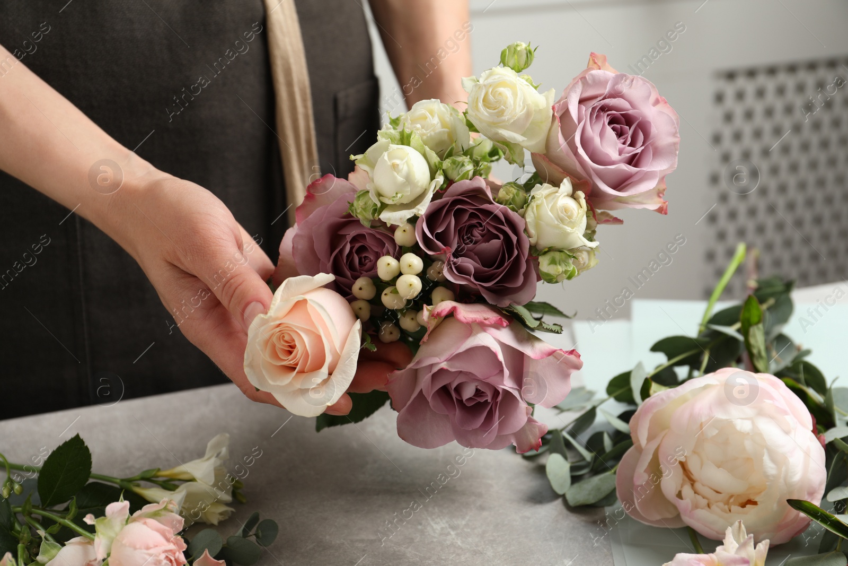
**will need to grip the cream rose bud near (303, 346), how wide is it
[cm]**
6.7cm.

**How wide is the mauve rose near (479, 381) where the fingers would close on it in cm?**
9.9cm.

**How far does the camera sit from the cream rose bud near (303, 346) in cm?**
43.3cm.

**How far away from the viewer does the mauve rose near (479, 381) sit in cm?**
46.4cm.

